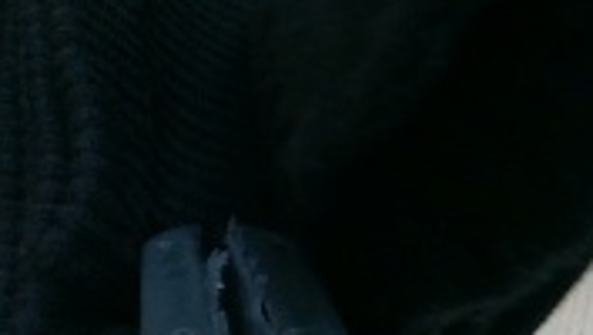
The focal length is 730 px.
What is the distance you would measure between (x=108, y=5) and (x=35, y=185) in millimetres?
26

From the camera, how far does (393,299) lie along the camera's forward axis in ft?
0.276

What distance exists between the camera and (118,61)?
0.091m

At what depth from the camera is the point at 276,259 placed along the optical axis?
0.288 ft

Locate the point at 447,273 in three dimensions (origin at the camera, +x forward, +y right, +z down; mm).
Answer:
(79, 15, 11)

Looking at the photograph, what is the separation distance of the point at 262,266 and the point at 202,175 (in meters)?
0.016

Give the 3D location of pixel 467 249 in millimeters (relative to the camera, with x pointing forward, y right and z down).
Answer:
(77, 16, 8)

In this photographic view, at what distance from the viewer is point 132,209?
0.088 meters

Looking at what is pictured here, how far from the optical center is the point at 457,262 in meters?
0.078

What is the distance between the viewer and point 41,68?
9.0 centimetres

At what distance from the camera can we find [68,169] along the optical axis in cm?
8.5

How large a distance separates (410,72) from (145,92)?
0.114ft

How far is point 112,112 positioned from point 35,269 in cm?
2.1

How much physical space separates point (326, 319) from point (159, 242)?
0.024 meters

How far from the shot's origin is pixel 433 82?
73 mm

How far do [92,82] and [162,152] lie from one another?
0.041 feet

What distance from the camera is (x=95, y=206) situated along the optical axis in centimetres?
8.3

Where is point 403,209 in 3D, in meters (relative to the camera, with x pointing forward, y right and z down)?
(0.082, 0.011, 0.005)
